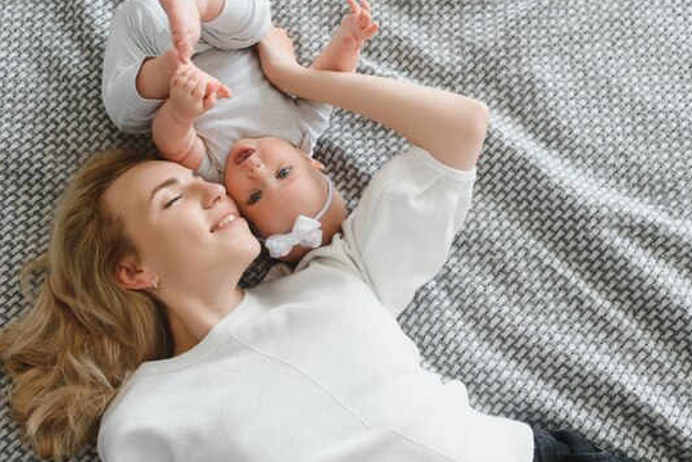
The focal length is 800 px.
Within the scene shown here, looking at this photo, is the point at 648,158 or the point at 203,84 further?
the point at 648,158

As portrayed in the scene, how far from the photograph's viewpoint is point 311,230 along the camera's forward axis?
3.74ft

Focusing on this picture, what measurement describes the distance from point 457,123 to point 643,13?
19.6 inches

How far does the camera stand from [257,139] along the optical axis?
119 centimetres

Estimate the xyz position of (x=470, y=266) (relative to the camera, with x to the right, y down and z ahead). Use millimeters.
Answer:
(201, 57, 1283)

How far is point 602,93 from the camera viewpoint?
1338 mm

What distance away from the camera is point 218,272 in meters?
1.11

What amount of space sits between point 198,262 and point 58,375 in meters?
0.28

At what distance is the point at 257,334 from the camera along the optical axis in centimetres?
114

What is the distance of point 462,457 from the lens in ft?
3.61

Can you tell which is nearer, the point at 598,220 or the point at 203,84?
the point at 203,84

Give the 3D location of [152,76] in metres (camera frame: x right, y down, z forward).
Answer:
(-0.27, -0.22, 1.13)

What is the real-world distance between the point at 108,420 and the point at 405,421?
1.35ft

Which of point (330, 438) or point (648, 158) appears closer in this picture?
point (330, 438)

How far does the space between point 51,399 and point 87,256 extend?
0.21m

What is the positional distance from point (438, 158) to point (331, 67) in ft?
0.76

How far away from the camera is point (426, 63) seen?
1.34m

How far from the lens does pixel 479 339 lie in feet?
4.14

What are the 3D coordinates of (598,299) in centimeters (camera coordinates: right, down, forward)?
(40, 11, 126)

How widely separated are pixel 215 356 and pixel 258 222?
20cm

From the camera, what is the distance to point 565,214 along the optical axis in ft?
4.21
